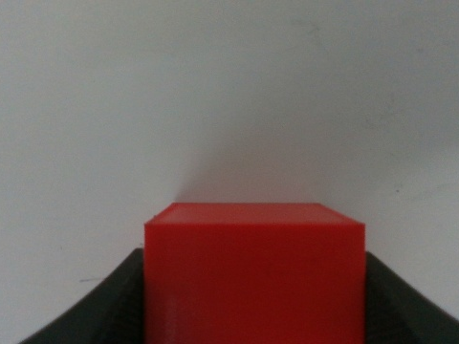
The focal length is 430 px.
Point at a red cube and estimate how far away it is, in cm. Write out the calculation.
Location: (255, 264)
Opposite edges: (144, 273), (364, 273)
Span in pixels = 364 − 144 = 220 px
Real span ≈ 5.2 cm
Distance from the camera = focal length × real span ÷ span in pixels = 430 × 5.2 ÷ 220 = 10.2 cm
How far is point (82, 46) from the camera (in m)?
0.144
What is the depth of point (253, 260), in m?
0.100
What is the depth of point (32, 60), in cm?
14.4
